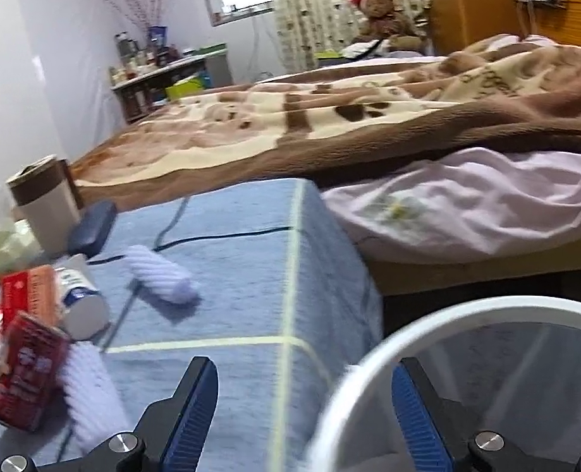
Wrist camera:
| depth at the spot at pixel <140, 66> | 242cm |
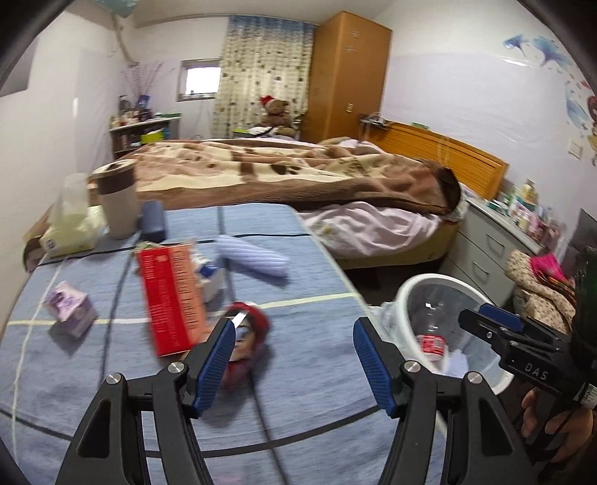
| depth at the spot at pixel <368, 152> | 121cm |
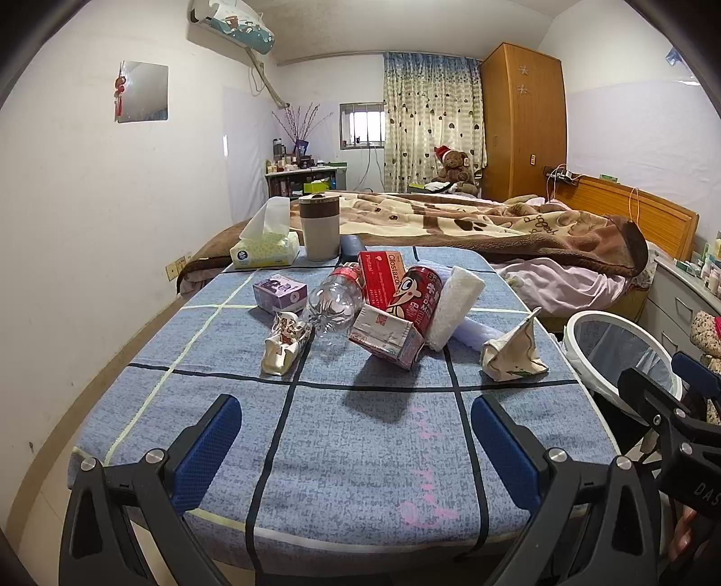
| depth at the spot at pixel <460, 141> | 228cm |
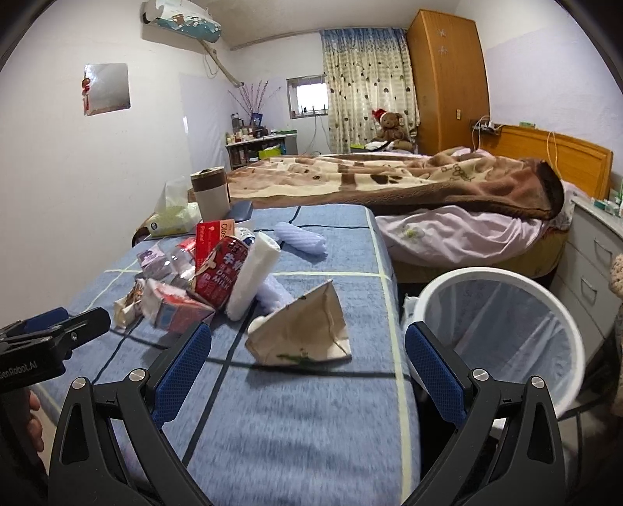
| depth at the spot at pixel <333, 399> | 17cm |
